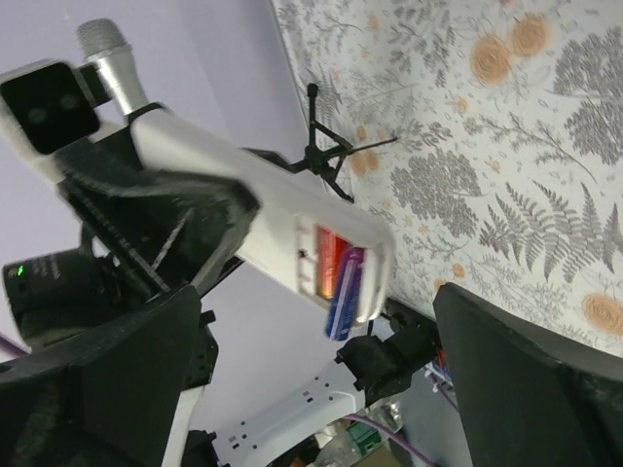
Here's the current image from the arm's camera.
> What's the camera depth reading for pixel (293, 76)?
approx. 68.3 cm
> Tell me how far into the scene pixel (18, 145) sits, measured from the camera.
approx. 23.3 cm
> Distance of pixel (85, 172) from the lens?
approx. 20.0 cm
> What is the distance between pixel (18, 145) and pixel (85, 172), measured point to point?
approx. 6.7 cm
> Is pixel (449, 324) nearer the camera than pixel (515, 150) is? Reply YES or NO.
YES
